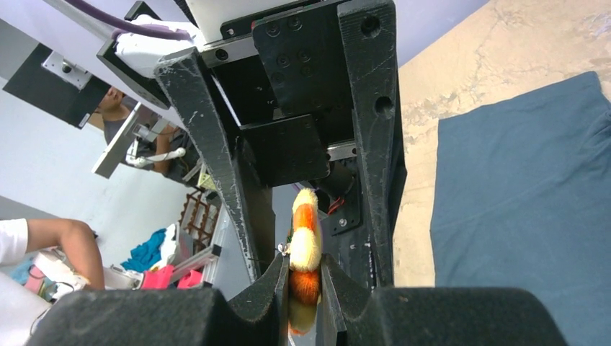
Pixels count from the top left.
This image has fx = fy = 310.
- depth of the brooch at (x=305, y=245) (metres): 0.125
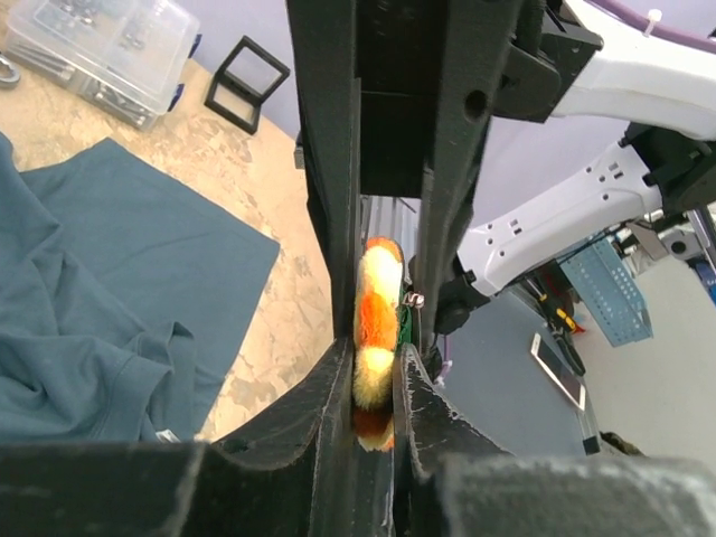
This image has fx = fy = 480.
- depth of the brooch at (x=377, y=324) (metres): 0.128
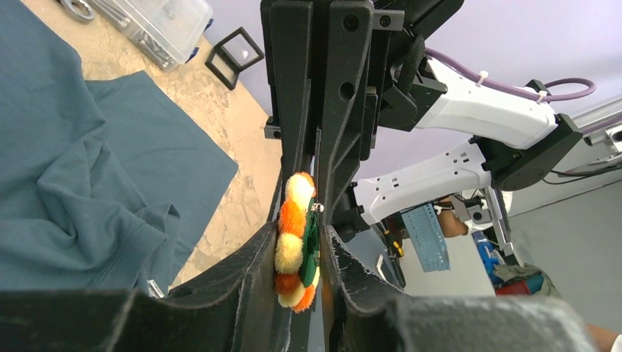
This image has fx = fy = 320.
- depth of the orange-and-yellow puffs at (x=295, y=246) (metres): 0.132
